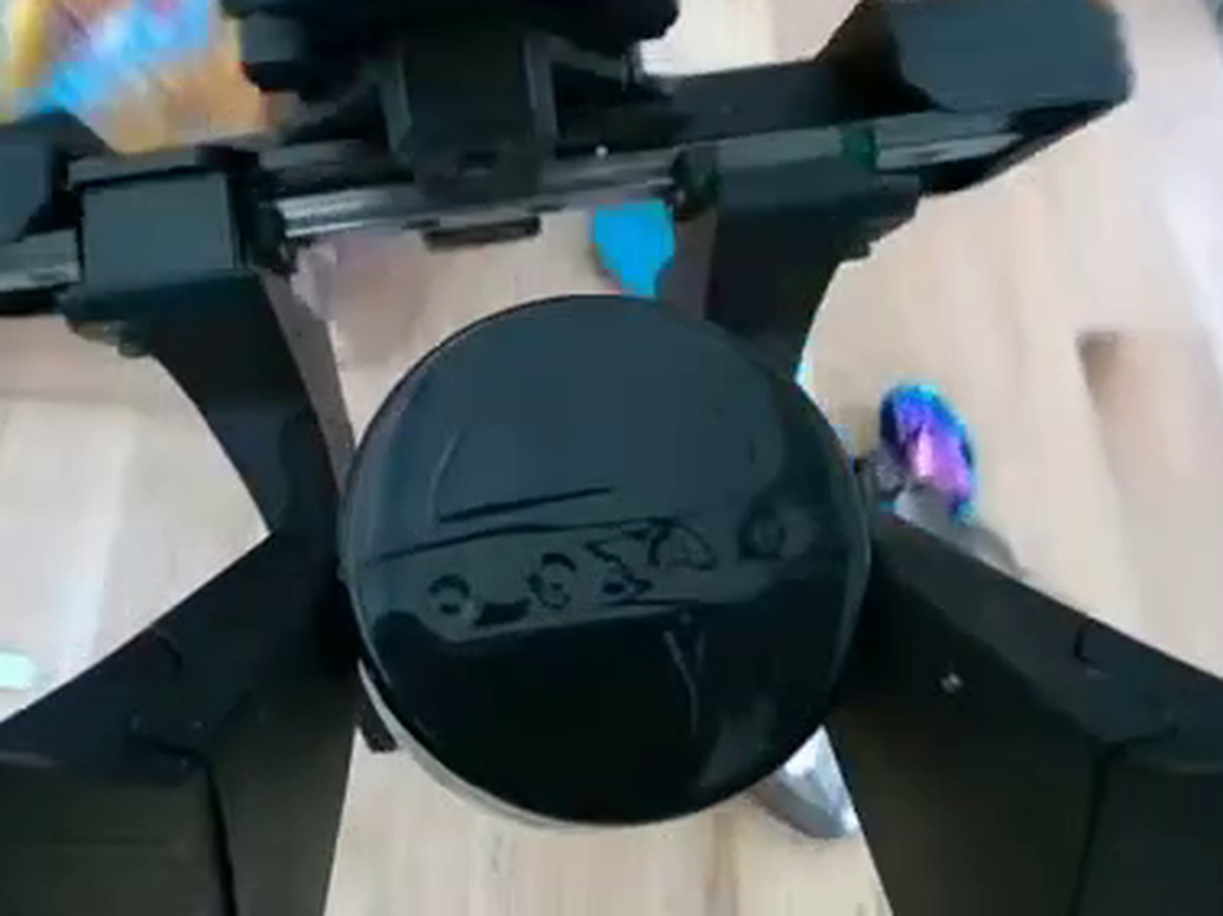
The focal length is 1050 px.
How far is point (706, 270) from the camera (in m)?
0.160
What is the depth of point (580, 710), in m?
0.080
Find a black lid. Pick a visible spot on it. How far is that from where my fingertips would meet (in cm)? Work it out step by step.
Where the fingertips would meet: at (571, 526), depth ≈ 11.0 cm
Black lid: at (606, 525), depth ≈ 8.4 cm
Forward = object depth − fingertip depth = 8.4 − 11.0 = -2.6 cm
Right of the fingertips ≈ 0.0 cm
Down from the fingertips ≈ -0.4 cm
Straight-line distance = √(forward² + right² + down²) = √((-2.6)² + 0.0² + (-0.4)²) = 2.6 cm
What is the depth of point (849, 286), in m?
0.370
